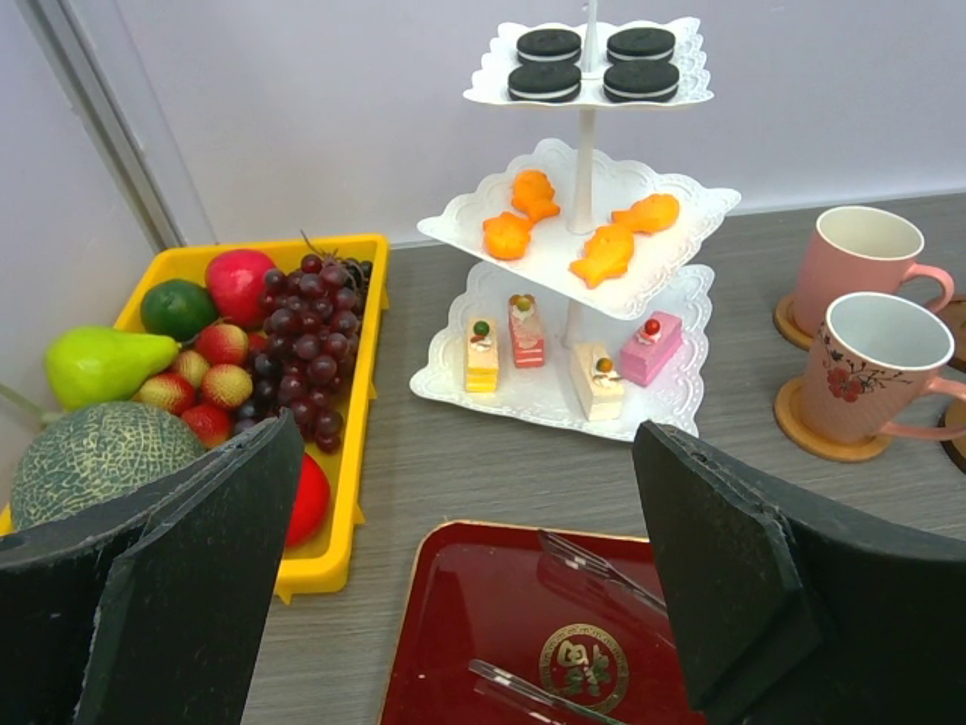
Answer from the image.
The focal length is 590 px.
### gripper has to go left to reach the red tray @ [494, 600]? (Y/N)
N

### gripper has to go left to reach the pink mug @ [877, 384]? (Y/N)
N

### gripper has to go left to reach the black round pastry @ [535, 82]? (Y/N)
N

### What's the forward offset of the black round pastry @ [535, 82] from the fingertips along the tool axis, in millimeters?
286 millimeters

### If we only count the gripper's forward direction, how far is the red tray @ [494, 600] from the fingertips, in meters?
0.054 meters

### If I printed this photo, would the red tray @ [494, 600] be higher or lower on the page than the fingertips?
lower

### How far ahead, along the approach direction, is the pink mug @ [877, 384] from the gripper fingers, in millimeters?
165 millimeters

